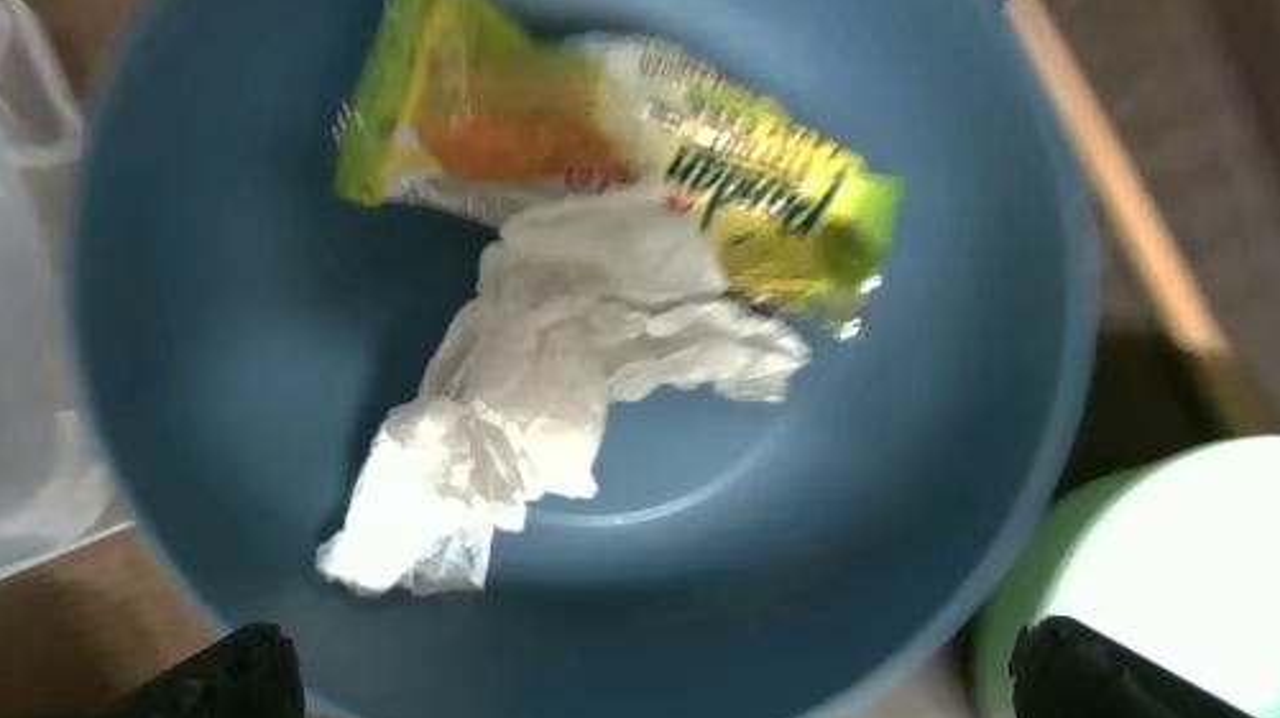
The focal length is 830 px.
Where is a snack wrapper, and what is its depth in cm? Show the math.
Location: (502, 123)
Opposite edges: (366, 70), (881, 251)
Size in the image = sqrt((881 - 366)**2 + (251 - 70)**2) = 546 px
Physical size ~ 12.9 cm
Distance = focal length * physical size / size in the image = 830 * 12.9 / 546 = 19.6 cm
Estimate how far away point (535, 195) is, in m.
0.196
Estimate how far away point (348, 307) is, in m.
0.201
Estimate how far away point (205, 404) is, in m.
0.178
